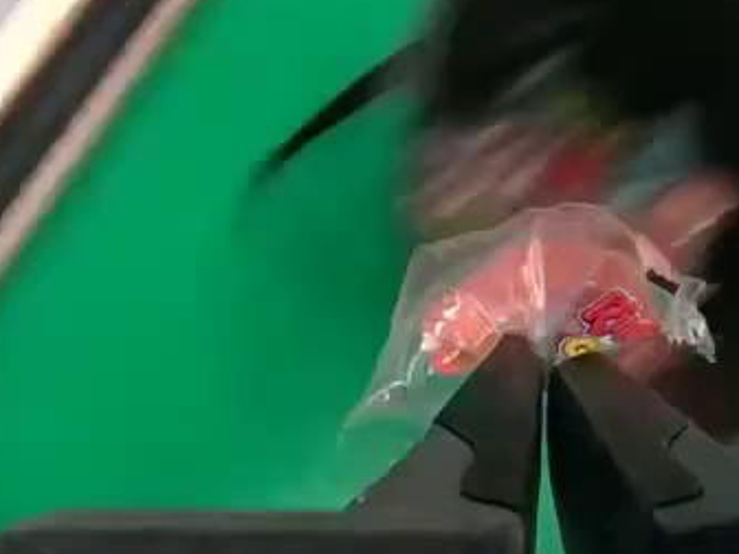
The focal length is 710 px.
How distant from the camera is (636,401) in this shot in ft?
0.255

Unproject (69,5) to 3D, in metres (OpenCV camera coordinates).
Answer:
(-0.121, -0.111, 0.306)

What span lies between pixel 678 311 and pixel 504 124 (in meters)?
0.108

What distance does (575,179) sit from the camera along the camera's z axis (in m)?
0.276

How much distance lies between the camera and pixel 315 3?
1.082 ft

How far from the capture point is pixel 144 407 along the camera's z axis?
0.999 feet

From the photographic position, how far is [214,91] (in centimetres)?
32.1

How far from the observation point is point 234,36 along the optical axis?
324mm

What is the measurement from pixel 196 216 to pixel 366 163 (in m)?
0.076

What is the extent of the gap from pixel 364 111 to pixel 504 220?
0.085m

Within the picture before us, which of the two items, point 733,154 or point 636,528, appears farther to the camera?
point 733,154

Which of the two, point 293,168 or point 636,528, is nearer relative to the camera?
point 636,528

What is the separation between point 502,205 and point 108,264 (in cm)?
16.2

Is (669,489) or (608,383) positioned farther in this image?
(608,383)

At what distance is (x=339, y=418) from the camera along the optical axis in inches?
12.27

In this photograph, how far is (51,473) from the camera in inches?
11.77

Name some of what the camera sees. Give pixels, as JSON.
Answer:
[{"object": "clear wrapper", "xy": [533, 293]}]

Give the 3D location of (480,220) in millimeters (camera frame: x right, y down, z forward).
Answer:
(45, -23, 283)
